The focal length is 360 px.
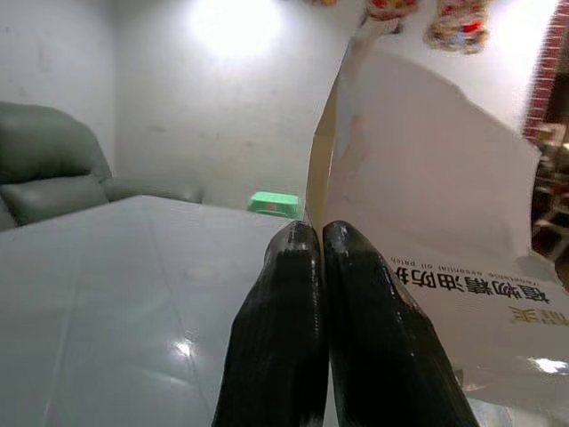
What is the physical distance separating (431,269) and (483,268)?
0.030 metres

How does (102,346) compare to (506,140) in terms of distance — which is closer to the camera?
(506,140)

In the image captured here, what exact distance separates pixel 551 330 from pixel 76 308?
42.8cm

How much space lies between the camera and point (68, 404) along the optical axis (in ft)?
0.882

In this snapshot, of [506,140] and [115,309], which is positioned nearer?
[506,140]

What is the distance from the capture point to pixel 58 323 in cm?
36.8

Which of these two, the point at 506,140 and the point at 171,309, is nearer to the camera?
the point at 506,140

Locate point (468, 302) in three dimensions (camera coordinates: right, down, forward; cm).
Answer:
(6.6, 3.2, 12.9)

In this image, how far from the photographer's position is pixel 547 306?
13.4 cm

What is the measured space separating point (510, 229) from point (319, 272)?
0.153m

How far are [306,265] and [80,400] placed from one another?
0.944 feet

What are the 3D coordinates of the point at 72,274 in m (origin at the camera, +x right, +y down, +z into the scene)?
(-0.282, 0.083, 0.481)

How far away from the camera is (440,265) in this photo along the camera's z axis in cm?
14.0

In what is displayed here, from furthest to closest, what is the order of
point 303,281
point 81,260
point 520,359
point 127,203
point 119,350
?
1. point 127,203
2. point 81,260
3. point 119,350
4. point 520,359
5. point 303,281

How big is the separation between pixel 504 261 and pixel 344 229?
11.0cm

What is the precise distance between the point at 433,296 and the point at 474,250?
0.168 feet

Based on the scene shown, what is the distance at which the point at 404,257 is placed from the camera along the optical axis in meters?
0.134

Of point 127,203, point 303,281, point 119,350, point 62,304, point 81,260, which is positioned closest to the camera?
point 303,281

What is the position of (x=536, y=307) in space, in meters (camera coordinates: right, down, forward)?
(0.094, 0.035, 0.133)

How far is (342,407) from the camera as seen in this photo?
6.7 centimetres

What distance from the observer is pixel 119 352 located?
33.0 centimetres

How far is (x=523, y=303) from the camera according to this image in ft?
0.441

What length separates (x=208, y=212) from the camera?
2.981 feet
